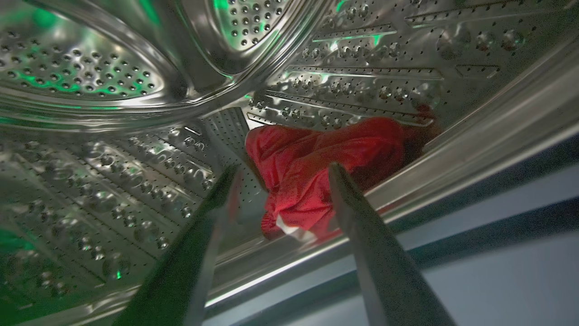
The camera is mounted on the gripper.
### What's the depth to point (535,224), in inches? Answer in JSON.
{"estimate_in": 3.7}

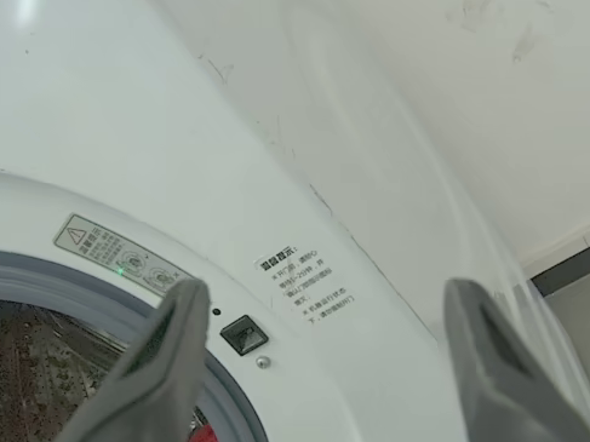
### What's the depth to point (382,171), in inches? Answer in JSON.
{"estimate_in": 17.8}

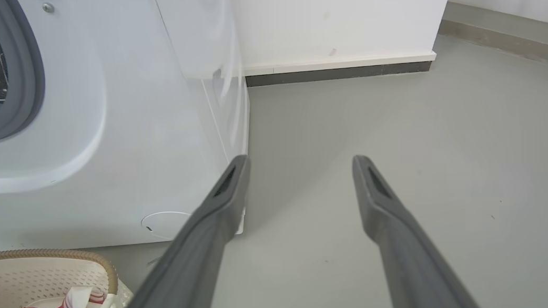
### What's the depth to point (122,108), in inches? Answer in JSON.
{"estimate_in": 11.7}

